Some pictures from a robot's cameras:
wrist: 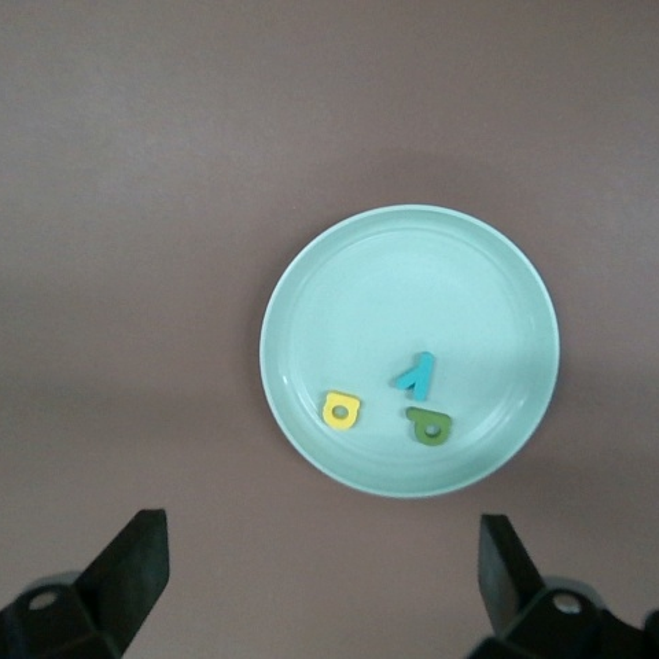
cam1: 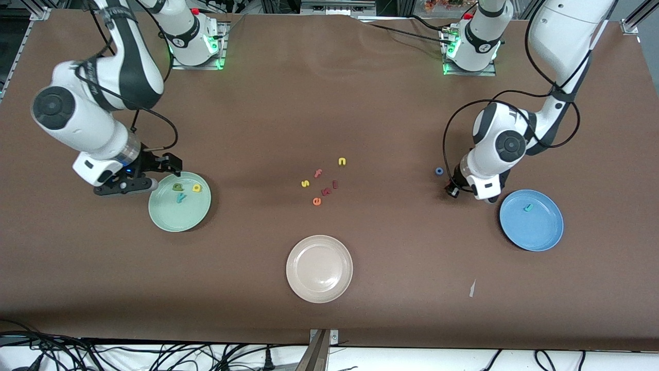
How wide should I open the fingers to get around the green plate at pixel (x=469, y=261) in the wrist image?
I'd say 19.9 cm.
